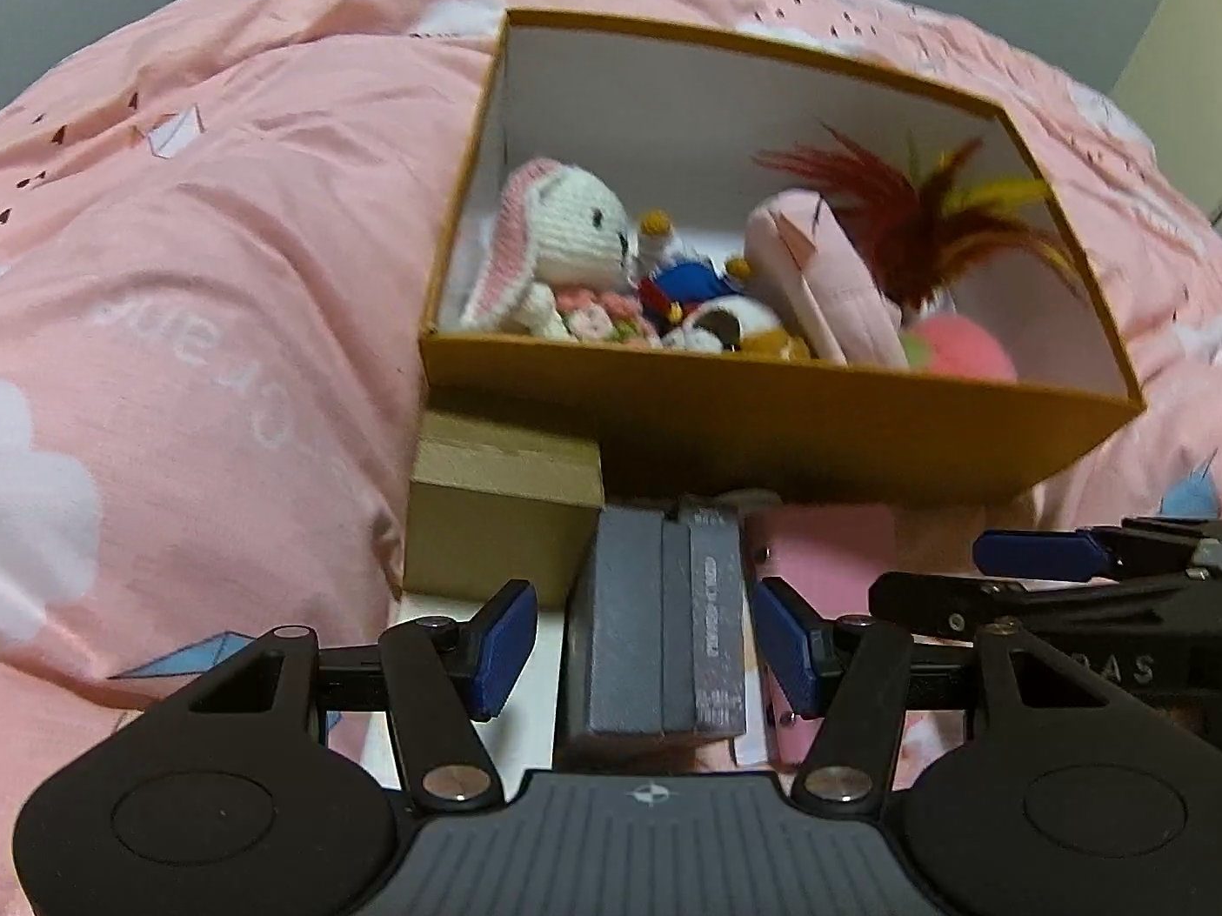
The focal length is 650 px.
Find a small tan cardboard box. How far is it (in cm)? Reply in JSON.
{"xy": [509, 500], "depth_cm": 19.1}
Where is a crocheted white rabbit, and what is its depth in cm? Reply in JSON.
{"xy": [559, 241], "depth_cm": 24.5}
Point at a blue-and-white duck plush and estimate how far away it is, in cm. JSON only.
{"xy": [689, 284], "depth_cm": 29.8}
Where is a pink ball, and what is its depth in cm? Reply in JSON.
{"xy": [967, 351], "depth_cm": 28.2}
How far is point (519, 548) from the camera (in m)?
0.205
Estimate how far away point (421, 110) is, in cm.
33.0
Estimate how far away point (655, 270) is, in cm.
30.7
